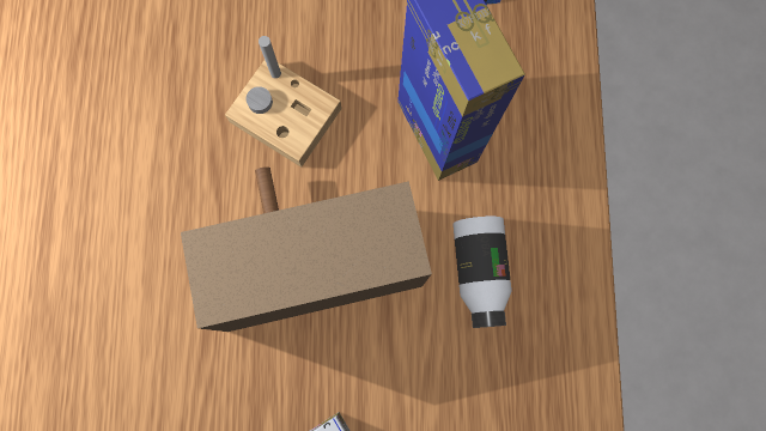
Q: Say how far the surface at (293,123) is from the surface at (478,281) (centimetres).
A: 22.7 centimetres
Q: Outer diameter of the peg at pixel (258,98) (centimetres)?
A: 2.4 centimetres
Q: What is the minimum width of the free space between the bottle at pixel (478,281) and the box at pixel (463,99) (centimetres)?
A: 4.7 centimetres
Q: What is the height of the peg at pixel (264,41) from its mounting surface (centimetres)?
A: 6.9 centimetres
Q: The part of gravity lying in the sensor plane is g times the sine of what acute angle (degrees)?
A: 11 degrees
